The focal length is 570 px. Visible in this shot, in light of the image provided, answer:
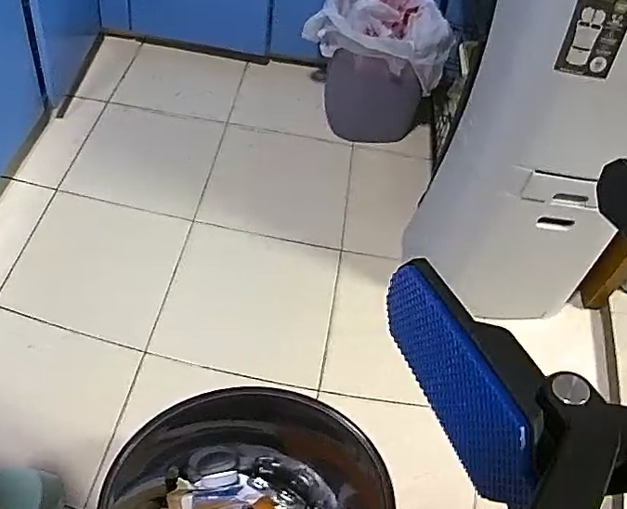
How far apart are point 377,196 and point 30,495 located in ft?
3.192

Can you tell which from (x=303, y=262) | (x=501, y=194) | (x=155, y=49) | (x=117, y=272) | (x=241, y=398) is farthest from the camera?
(x=155, y=49)

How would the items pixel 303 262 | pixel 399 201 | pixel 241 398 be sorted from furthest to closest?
pixel 399 201
pixel 303 262
pixel 241 398

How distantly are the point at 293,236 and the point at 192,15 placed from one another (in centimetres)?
65.7

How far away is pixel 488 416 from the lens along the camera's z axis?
0.296 ft

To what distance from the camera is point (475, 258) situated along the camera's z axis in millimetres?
973

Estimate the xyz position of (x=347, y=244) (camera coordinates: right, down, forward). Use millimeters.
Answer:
(69, -18, 1157)

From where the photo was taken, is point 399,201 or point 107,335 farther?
point 399,201

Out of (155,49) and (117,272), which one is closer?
(117,272)

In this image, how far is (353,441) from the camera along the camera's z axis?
0.462 m

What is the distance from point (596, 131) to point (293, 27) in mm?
873

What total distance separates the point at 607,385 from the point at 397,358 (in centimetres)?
45.8

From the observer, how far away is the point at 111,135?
1.227 meters

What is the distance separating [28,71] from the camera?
1.053m

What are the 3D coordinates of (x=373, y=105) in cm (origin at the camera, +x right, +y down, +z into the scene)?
(13.9, -31.9, 123.6)

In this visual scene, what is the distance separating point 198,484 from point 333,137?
914mm

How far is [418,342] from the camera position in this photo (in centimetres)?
11.3

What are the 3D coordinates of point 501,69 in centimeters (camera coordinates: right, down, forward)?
(26.8, -23.4, 73.5)

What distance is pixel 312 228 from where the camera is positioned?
116.7cm

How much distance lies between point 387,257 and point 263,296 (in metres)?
0.267

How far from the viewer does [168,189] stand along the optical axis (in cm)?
116.6

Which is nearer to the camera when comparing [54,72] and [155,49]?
[54,72]

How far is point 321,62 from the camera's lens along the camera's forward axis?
56.72 inches
